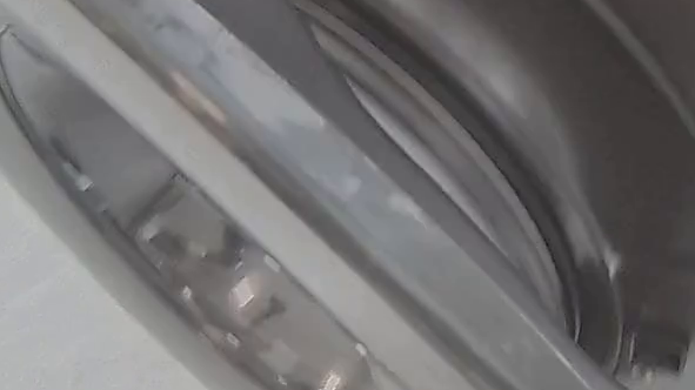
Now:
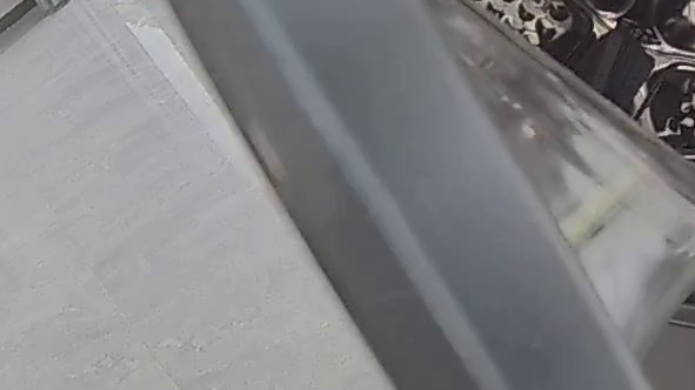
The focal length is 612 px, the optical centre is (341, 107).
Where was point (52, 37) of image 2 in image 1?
out of view
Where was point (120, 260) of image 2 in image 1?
out of view
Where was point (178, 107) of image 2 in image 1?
out of view
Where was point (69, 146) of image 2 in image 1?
out of view
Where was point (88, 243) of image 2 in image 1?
out of view
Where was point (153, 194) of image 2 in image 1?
out of view
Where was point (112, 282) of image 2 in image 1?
out of view
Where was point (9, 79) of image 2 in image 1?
out of view
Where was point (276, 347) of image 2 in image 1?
out of view
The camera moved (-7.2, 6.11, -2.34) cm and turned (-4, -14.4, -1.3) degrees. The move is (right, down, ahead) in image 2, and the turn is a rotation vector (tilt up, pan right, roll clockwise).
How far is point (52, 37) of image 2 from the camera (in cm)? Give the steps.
Match in image 1: out of view, so can't triangulate
Estimated depth: about 289.0 cm
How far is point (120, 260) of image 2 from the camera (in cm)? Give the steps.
Match in image 1: out of view, so can't triangulate
Estimated depth: about 118.7 cm
